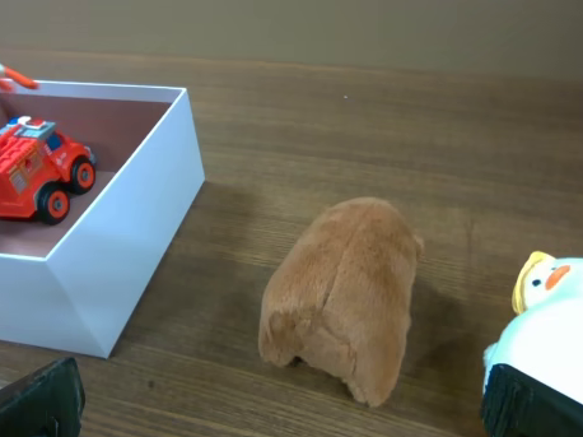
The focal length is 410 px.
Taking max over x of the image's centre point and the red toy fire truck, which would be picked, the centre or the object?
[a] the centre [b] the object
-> [a]
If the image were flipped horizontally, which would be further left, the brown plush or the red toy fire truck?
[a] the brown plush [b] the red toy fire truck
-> [a]
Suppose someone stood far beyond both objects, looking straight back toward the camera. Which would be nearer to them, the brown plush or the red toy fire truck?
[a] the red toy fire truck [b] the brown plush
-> [a]
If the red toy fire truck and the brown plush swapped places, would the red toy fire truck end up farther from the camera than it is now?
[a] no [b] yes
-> [a]
